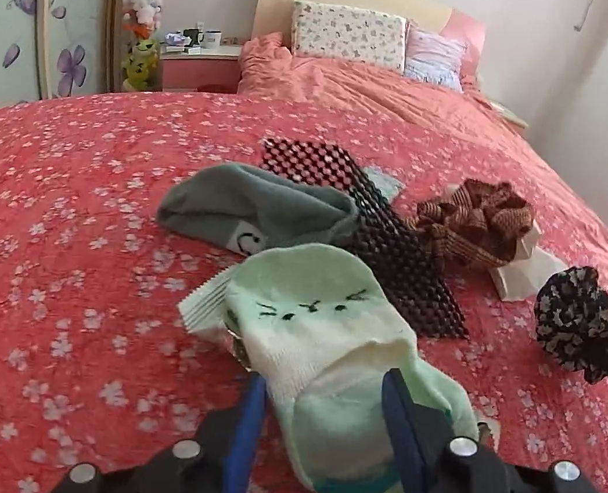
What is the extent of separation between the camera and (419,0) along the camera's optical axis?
5.564ft

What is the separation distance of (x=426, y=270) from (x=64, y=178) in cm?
25.9

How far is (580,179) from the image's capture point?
7.046ft

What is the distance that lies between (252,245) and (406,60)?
203.5cm

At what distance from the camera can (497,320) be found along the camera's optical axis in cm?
19.5

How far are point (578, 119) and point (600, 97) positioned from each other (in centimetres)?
29.4

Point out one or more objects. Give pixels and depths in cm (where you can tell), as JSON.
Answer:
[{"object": "flowered bedspread", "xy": [9, 293]}, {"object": "grey sock", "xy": [258, 209], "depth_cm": 17.6}, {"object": "brown plaid scrunchie", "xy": [479, 220], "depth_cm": 17.6}, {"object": "pale green cat-face sock", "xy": [328, 334], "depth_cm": 13.1}, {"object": "dark mesh mat", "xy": [386, 260]}]

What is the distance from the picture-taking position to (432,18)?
176.6 cm

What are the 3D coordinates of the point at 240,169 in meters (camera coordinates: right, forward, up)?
(-0.033, 0.181, 0.041)

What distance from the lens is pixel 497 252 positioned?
0.175m

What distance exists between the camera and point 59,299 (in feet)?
0.488

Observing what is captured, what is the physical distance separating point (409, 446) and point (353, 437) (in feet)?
0.105

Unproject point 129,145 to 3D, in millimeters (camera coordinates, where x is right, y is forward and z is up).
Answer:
(-147, 269, 90)

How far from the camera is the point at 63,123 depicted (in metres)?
0.293

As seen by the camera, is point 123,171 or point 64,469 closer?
point 64,469

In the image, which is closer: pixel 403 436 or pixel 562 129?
pixel 403 436

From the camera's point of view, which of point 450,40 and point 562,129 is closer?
point 450,40

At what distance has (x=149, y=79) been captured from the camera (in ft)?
5.594
